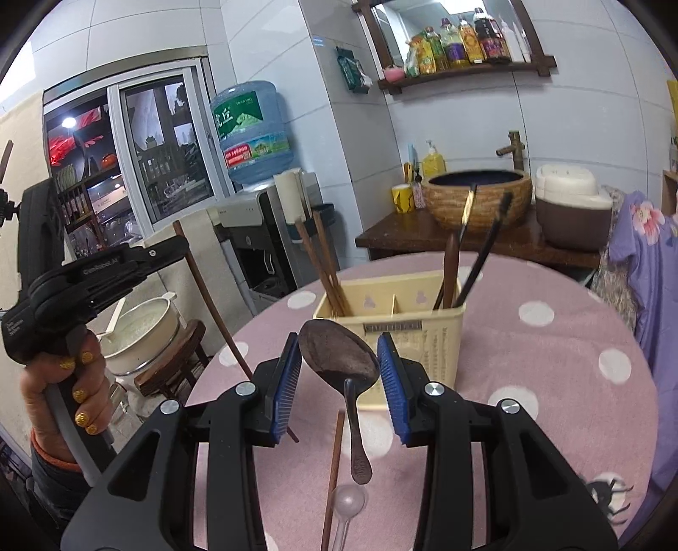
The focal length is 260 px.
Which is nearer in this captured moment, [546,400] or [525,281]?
[546,400]

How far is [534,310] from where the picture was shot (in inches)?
14.02

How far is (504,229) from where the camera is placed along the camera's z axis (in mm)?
650

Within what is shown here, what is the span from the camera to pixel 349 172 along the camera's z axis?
85.9 centimetres

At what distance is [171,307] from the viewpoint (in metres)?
0.612

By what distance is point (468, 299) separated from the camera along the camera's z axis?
0.446m

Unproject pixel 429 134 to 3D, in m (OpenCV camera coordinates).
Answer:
(0.384, -0.601, 0.962)

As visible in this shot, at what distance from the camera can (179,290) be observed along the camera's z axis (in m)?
0.899

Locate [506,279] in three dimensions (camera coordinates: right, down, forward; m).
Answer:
(0.340, 0.012, 0.456)

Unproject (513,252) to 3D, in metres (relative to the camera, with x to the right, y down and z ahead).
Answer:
(0.445, -0.055, 0.560)

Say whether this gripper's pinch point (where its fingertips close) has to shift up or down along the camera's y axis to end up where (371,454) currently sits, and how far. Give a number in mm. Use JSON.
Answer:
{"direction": "down", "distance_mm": 168}

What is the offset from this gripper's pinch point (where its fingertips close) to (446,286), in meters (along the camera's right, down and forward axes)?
(0.107, -0.024, 0.118)

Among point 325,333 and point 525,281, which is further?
point 525,281

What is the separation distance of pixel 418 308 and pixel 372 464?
187mm

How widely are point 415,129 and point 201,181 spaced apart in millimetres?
967

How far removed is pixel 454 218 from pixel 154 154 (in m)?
1.204

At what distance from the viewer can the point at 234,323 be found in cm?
110.4

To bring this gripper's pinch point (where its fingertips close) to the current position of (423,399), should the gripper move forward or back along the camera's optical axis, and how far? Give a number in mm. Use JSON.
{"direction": "back", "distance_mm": 51}

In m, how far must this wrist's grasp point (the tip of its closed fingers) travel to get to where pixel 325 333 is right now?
0.017

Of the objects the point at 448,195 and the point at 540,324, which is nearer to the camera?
the point at 540,324

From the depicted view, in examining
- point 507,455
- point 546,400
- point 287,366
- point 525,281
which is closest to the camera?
point 507,455

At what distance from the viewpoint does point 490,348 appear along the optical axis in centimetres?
32.8

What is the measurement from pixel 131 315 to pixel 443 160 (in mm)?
1300

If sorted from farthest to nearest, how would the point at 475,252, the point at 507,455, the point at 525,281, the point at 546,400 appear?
the point at 475,252 → the point at 525,281 → the point at 546,400 → the point at 507,455

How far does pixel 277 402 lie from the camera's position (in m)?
0.079

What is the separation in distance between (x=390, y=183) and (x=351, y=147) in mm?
269

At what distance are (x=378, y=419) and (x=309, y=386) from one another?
122 millimetres
